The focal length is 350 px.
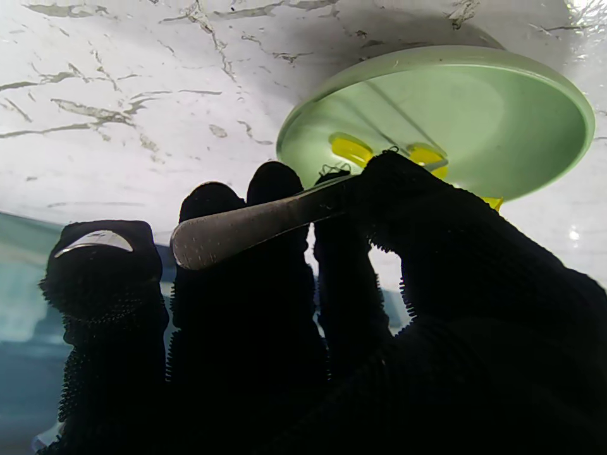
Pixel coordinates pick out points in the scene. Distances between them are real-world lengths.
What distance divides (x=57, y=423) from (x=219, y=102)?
47.3 centimetres

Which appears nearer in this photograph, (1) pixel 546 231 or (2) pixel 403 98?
(2) pixel 403 98

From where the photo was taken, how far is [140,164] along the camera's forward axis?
0.645ft

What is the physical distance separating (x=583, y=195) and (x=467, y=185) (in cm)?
6.9

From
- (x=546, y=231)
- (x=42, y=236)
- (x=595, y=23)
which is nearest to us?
(x=595, y=23)

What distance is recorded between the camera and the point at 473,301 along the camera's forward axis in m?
0.061

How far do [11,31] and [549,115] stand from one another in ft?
0.575

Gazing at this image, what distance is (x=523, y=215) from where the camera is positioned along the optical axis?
0.661ft

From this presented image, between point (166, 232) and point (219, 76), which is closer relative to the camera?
point (219, 76)

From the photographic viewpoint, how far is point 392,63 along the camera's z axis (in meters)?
0.085

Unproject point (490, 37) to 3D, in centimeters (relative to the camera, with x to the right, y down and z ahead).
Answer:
(5.2, -5.3, 9.6)

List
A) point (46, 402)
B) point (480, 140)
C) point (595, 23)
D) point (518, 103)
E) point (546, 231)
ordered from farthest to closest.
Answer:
point (46, 402) > point (546, 231) > point (480, 140) > point (518, 103) > point (595, 23)

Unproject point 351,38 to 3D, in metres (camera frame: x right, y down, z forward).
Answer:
(0.014, -0.055, 0.101)

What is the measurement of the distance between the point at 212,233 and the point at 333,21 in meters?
0.068

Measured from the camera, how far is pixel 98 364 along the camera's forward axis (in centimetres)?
8.7

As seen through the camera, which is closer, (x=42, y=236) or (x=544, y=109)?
(x=544, y=109)

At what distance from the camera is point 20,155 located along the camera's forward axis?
7.94 inches

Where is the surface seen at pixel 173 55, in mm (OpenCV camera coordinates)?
(-44, -58, 116)

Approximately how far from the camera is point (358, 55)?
107mm

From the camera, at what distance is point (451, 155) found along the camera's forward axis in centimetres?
14.6

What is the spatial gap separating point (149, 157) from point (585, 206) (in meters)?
0.233

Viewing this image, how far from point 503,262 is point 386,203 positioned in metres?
0.027

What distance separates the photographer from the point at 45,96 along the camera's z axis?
0.145 meters
